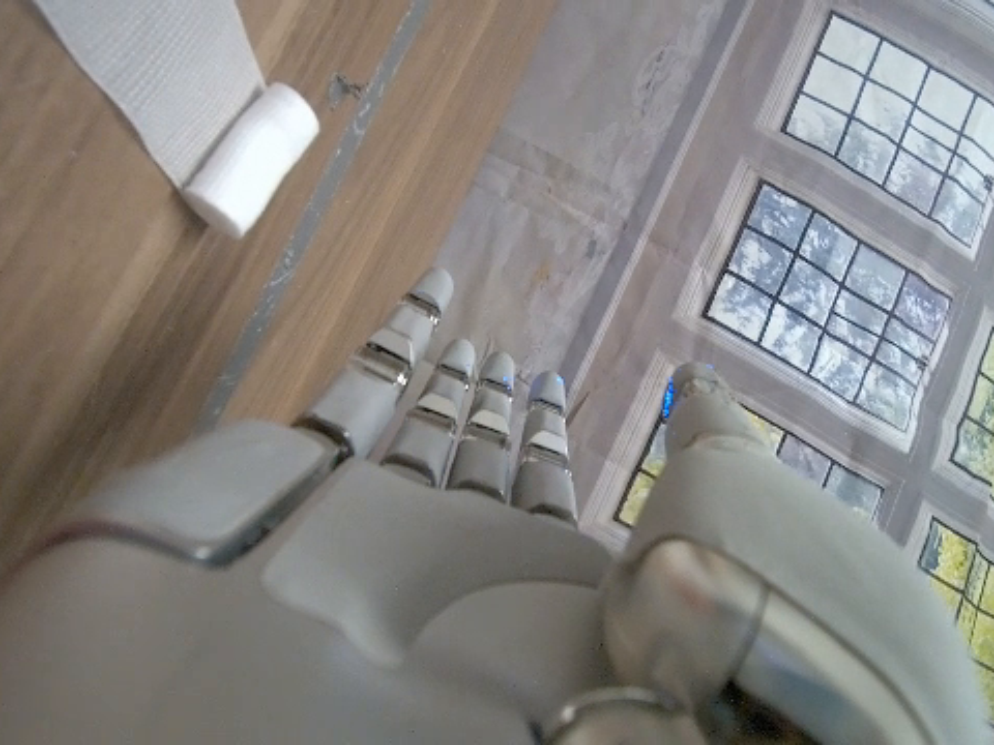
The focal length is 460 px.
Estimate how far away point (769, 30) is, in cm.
56.0
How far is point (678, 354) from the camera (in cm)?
51.0
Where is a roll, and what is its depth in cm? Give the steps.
Location: (251, 154)
Edges: (206, 222), (302, 95)
Apparent size = √((302 - 206)² + (222 - 95)²) = 159 px
Actual size ≈ 5.7 cm
Distance = focal length · actual size / apparent size = 460 · 5.7 / 159 = 16.5 cm
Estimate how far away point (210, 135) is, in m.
0.164
